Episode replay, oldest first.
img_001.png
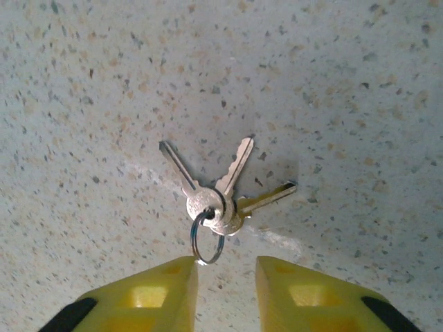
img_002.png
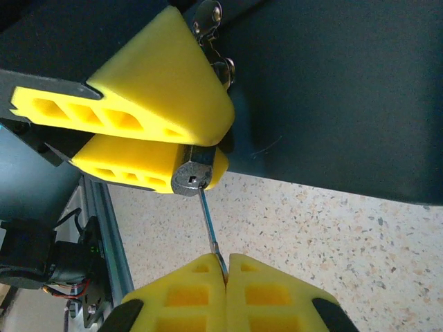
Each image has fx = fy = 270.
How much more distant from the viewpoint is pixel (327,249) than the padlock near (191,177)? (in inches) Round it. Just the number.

4

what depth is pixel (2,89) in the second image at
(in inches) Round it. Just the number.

3

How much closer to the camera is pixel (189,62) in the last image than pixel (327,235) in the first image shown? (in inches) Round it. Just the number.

1

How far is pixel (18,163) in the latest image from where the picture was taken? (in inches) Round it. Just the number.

25

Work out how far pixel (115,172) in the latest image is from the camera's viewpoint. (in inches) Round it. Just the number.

5

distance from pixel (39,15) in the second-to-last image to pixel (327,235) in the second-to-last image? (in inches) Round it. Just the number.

6

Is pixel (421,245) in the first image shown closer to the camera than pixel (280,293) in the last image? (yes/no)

No.

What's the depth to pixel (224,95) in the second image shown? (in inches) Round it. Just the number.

3

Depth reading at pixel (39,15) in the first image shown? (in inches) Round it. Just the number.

4

